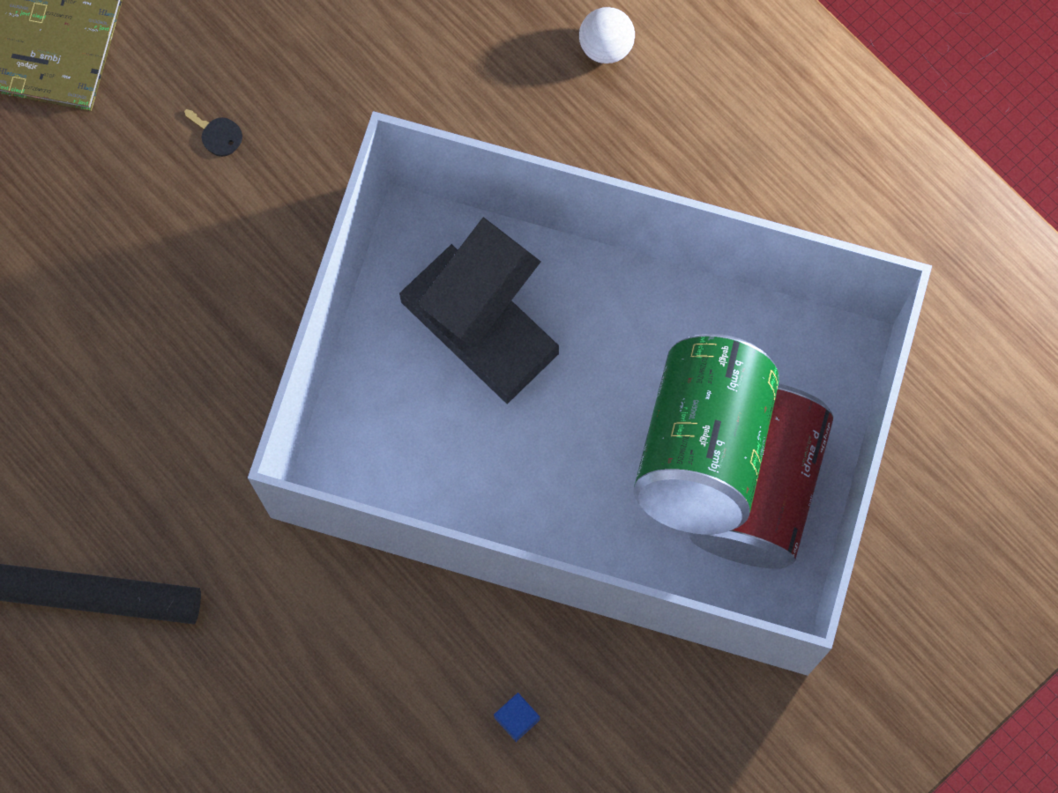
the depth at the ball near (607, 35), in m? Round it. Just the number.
1.5
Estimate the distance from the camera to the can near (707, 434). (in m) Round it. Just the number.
1.3
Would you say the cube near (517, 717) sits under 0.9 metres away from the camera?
No.
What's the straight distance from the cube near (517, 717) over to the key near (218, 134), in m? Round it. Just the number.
0.5
